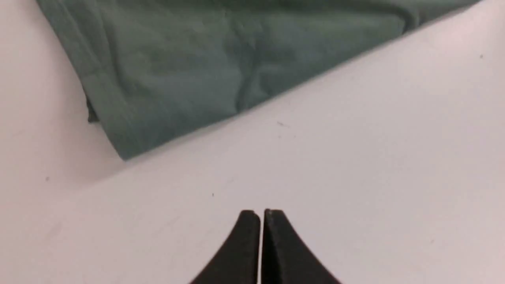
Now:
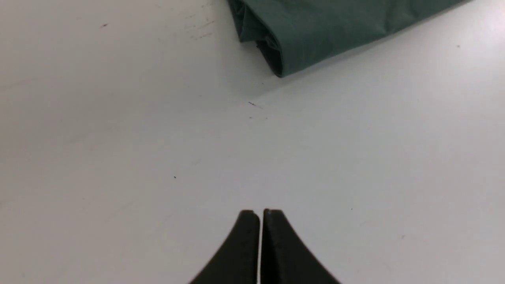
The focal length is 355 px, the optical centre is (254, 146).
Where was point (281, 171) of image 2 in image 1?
[311, 187]
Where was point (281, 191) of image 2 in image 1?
[312, 206]
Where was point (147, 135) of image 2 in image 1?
[184, 159]
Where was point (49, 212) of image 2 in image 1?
[101, 235]
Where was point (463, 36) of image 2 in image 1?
[487, 41]
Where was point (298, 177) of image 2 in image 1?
[327, 192]
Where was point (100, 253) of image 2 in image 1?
[149, 271]
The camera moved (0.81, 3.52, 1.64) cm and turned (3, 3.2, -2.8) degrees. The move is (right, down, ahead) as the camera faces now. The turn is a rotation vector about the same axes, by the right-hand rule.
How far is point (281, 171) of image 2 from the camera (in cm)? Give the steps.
Match in image 1: (311, 187)
Lens distortion: small
With the camera's turn undone = (311, 187) rotated by (-3, -3.2, 2.8) degrees = (289, 208)
Parallax in y = 208 - 171 = 37 px
Pixels from centre = 208 - 146 = 62 px
Depth = (focal length * move down - pixels from centre * move ahead) / parallax = (355 * 3.52 - 62 * 1.64) / 37 = (1249.6 - 101.68) / 37 = 1147.92 / 37 = 31.0 cm
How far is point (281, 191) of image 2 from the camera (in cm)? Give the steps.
Match in image 1: (312, 206)
Lens distortion: small
With the camera's turn undone = (312, 206) rotated by (-3, -3.2, 2.8) degrees = (289, 227)
Parallax in y = 227 - 191 = 36 px
Pixels from centre = 227 - 146 = 81 px
Depth = (focal length * move down - pixels from centre * move ahead) / parallax = (355 * 3.52 - 81 * 1.64) / 36 = (1249.6 - 132.84) / 36 = 1116.76 / 36 = 31.0 cm
